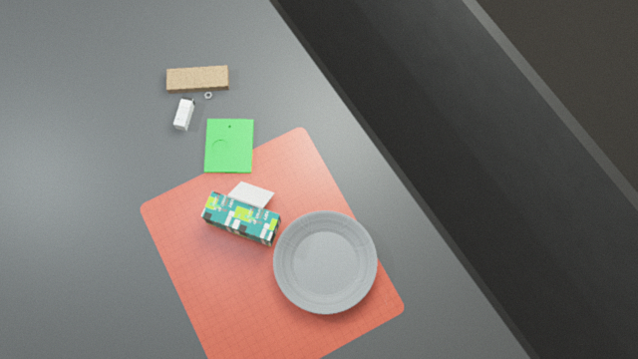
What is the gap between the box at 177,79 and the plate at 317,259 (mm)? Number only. 298
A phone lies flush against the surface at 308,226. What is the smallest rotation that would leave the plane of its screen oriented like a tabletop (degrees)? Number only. 29
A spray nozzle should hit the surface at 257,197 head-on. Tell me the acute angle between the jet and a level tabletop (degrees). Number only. 38
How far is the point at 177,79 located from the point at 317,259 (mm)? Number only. 443
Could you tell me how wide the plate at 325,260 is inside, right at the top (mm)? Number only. 180
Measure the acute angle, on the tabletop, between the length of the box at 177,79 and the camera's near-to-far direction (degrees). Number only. 86
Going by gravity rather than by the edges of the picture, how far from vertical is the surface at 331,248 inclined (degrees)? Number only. 90
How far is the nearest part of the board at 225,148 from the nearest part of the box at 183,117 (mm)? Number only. 35
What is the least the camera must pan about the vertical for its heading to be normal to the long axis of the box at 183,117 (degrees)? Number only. 77
